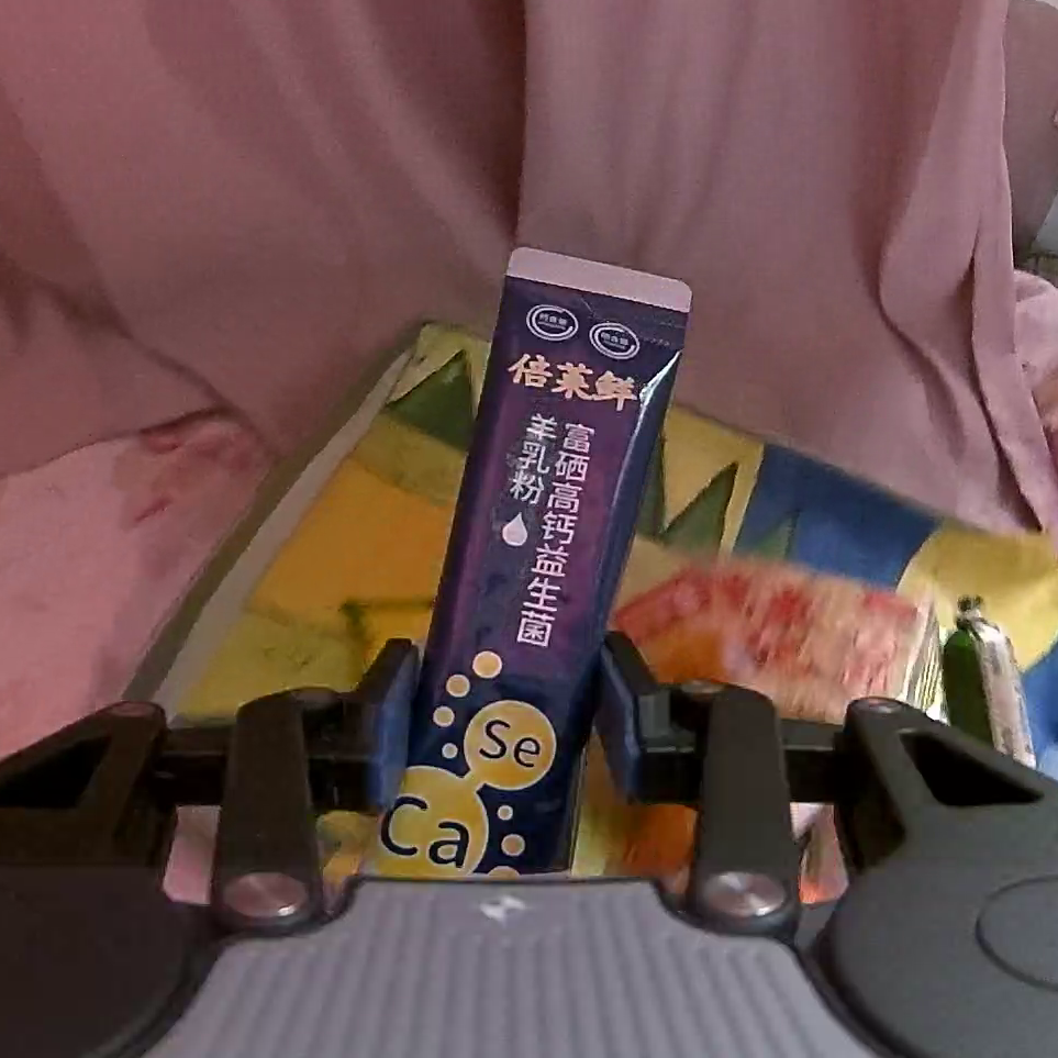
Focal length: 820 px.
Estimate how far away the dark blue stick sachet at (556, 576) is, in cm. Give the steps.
Actual size ≈ 3.1 cm
Endpoints: (448, 551), (616, 590)
Size in the image = √((616 − 448)² + (590 − 551)²) = 172 px
Depth = focal length × actual size ÷ size in the image = 820 × 3.1 ÷ 172 = 14.8 cm
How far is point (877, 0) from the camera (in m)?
0.344
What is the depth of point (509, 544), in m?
0.147
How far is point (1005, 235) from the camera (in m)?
0.407
